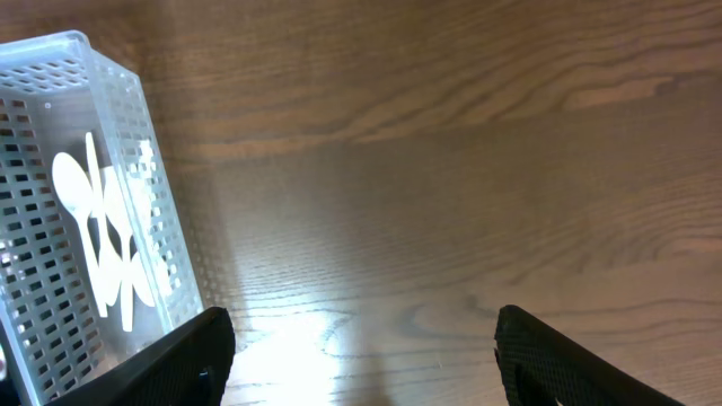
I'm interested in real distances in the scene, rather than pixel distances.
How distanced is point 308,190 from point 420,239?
0.419ft

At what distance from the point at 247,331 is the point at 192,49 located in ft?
0.955

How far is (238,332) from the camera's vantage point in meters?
0.389

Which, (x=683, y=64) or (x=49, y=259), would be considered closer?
(x=49, y=259)

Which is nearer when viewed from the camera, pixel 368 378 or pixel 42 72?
pixel 42 72

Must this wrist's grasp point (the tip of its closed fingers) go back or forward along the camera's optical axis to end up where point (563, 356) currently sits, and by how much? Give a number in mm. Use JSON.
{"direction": "back", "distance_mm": 29}

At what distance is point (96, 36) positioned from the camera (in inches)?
13.58

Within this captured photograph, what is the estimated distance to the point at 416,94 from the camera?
0.368 m

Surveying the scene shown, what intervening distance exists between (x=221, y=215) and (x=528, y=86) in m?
0.340

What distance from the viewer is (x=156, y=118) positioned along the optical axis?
35.7cm

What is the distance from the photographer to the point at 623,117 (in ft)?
1.253

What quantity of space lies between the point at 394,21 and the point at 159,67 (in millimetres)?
232

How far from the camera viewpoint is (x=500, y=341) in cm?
9.3

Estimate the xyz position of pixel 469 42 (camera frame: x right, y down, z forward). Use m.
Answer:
(0.112, -0.159, 0.364)

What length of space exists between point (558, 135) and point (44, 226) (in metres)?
0.508

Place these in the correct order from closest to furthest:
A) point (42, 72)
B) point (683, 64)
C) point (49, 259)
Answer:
point (42, 72), point (49, 259), point (683, 64)

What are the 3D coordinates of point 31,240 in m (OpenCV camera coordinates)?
(-0.285, 0.035, 0.316)

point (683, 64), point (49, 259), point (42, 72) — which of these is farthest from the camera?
point (683, 64)

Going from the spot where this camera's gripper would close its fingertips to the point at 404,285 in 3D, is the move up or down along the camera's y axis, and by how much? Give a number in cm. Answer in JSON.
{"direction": "down", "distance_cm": 5.6}

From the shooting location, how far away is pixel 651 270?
1.330 feet

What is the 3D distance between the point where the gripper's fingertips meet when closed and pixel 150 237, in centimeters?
27.4

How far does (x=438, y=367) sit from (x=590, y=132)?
30.1cm

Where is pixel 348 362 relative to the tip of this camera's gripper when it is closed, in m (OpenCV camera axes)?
(-0.010, 0.142, 0.305)

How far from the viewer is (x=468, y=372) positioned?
0.409 meters

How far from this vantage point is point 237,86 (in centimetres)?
35.8

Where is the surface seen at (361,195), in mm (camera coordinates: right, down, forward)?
(4, -6, 378)
